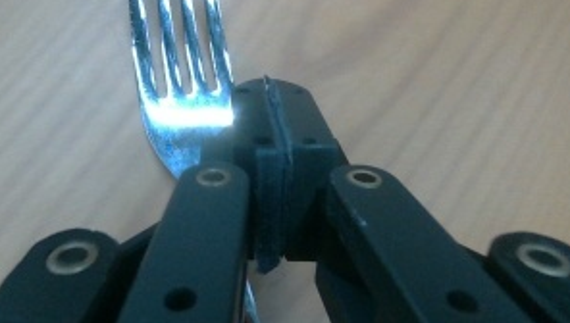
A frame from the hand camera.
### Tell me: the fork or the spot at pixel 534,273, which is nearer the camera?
The spot at pixel 534,273

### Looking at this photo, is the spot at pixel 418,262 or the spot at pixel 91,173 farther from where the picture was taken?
The spot at pixel 91,173

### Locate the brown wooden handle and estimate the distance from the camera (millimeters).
Not in the image

